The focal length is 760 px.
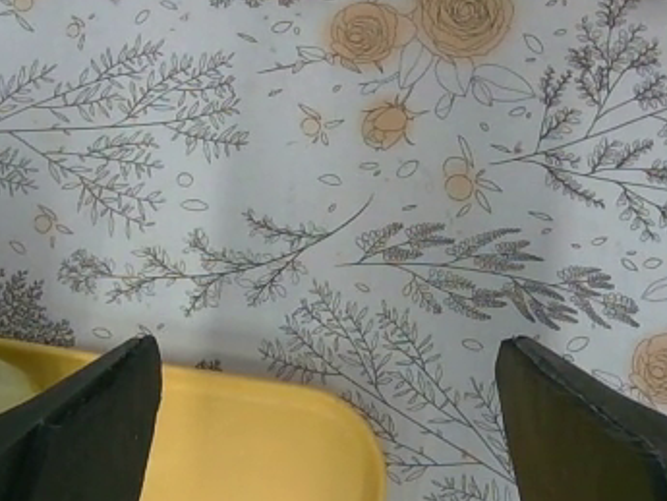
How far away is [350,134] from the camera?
30.4 cm

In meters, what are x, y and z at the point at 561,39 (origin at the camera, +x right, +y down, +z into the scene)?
(0.090, -0.084, 0.301)

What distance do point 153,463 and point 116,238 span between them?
90 millimetres

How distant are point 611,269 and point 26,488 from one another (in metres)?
0.25

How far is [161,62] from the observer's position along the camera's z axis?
0.31 m

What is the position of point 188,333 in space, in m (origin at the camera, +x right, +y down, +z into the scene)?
(-0.058, 0.033, 0.300)

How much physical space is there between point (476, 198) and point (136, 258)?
0.452 ft

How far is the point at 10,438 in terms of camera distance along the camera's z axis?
92mm

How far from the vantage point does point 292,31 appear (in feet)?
1.02

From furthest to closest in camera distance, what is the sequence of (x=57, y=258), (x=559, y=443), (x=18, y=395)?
(x=57, y=258)
(x=18, y=395)
(x=559, y=443)

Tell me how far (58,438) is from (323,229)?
0.21 m

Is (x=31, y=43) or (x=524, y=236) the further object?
(x=31, y=43)

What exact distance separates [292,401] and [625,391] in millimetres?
125

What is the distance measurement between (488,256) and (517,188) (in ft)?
0.10

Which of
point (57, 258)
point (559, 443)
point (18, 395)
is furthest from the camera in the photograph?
point (57, 258)

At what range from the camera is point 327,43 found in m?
0.31

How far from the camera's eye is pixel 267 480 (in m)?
0.29

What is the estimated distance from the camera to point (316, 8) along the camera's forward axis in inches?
12.26

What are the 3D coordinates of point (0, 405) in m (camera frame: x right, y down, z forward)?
(-0.121, 0.056, 0.272)

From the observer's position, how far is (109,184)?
1.017 feet

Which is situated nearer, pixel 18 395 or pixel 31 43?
pixel 18 395

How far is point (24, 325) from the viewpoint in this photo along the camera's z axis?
0.31 meters

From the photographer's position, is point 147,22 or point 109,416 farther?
point 147,22
